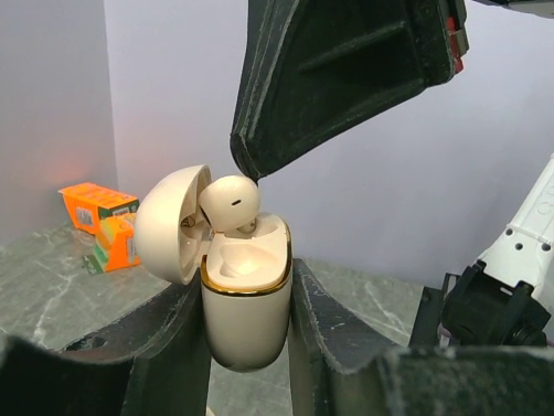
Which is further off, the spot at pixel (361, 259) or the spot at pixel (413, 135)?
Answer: the spot at pixel (361, 259)
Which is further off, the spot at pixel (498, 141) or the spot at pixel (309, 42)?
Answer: the spot at pixel (498, 141)
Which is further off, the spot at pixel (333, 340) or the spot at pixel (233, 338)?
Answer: the spot at pixel (233, 338)
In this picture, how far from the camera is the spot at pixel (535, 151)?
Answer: ~622mm
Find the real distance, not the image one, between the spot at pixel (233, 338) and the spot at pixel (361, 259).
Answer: ~706mm
